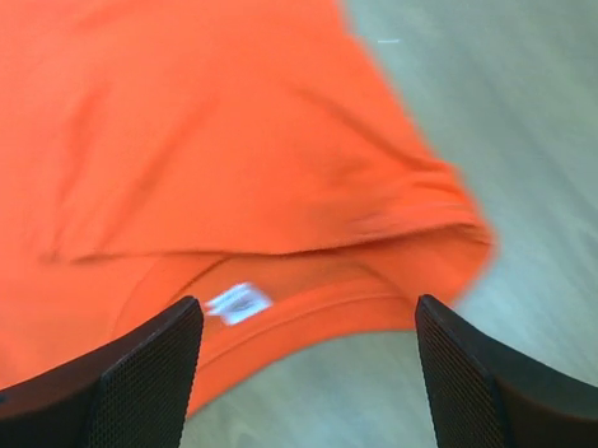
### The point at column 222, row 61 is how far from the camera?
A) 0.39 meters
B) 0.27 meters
B) 0.27 meters

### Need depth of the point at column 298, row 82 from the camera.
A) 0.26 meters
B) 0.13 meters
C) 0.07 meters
A) 0.26 meters

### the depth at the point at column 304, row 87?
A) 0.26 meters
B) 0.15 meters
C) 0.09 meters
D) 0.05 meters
A) 0.26 meters

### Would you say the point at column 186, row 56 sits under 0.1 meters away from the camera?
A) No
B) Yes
A) No

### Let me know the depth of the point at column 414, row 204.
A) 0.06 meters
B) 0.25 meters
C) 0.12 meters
B) 0.25 meters

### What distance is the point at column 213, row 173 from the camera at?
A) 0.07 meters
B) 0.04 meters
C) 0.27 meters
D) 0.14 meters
C) 0.27 meters

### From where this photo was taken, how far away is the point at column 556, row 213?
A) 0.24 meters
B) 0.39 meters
A) 0.24 meters

